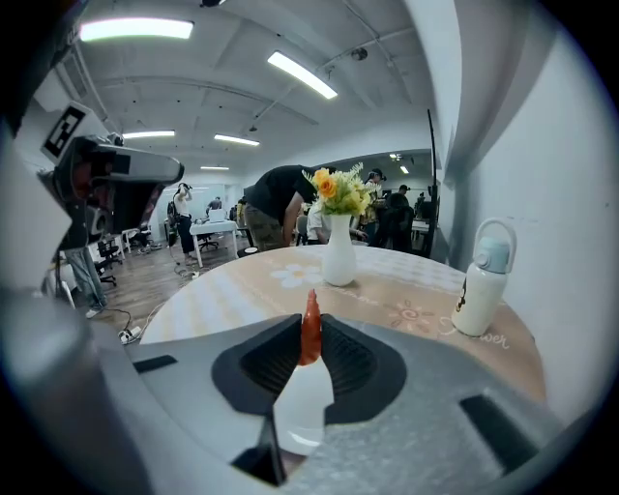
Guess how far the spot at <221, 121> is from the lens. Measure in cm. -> About 309.0 centimetres.
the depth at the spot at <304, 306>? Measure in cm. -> 31.9 centimetres, roughly.
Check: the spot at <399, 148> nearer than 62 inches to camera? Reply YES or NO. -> NO
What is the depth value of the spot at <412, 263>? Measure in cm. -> It's roughly 54.6 centimetres from the lens.
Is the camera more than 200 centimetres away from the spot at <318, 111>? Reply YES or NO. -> YES
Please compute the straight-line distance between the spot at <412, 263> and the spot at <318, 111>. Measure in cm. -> roughly 413.6 centimetres
